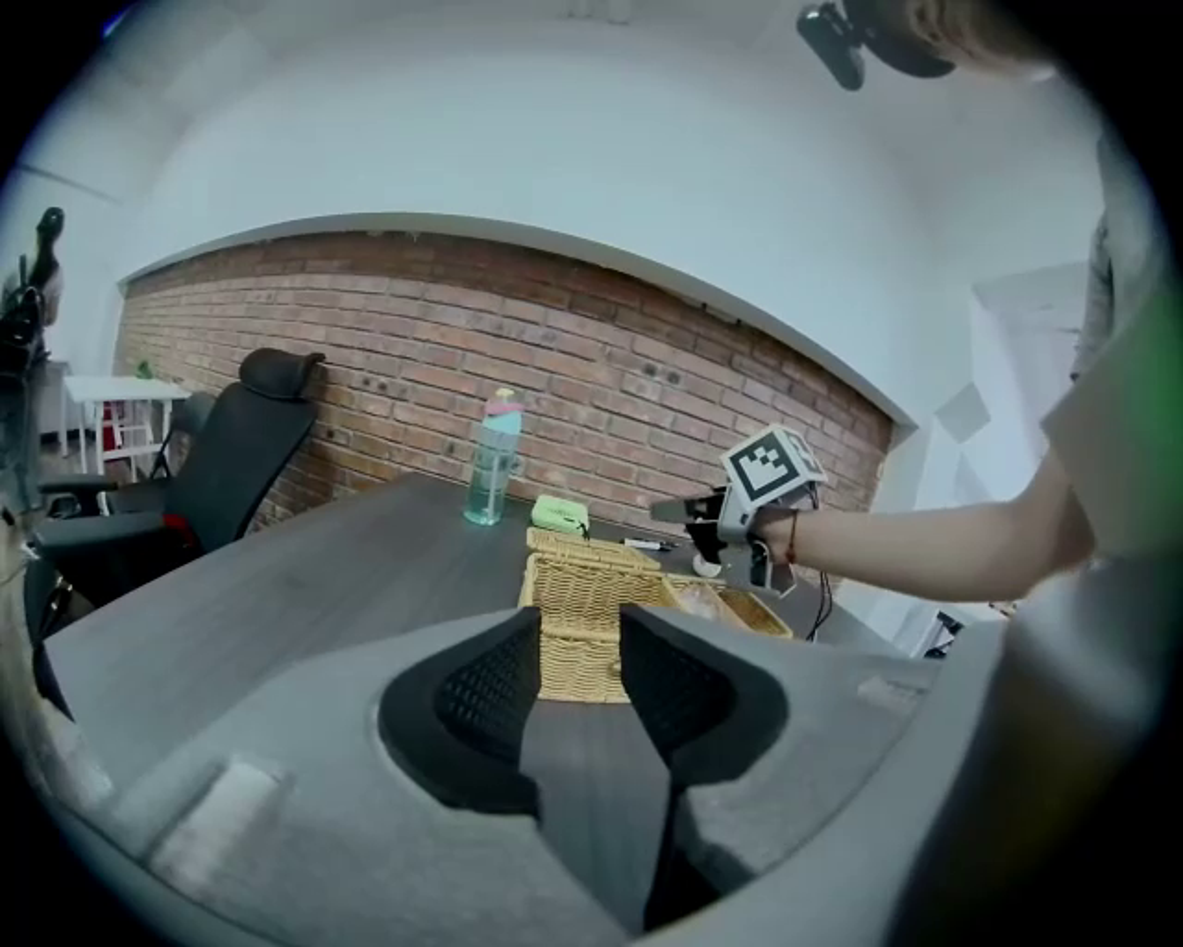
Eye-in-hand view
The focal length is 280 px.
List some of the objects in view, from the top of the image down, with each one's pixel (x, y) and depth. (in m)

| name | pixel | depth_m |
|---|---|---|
| teal water bottle | [503, 411] | 0.515 |
| green case | [551, 513] | 0.643 |
| wicker basket | [579, 603] | 0.337 |
| wicker basket | [745, 611] | 0.333 |

